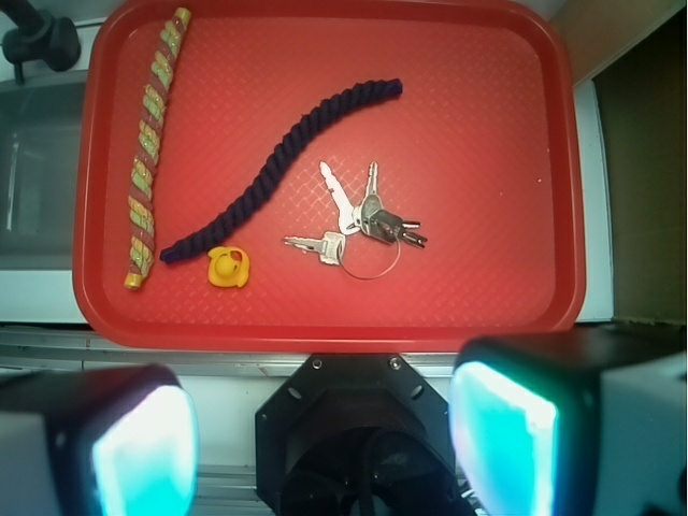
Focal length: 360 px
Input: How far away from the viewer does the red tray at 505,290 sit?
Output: I'd estimate 28.3 centimeters.
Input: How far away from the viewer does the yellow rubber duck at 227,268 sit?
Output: I'd estimate 26.6 centimeters.
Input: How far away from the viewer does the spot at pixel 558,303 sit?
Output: I'd estimate 27.7 centimeters.
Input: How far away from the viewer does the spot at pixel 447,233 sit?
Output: I'd estimate 28.6 centimeters.
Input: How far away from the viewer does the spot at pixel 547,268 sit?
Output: I'd estimate 28.4 centimeters.
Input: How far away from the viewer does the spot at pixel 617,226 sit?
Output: I'd estimate 29.4 centimeters.
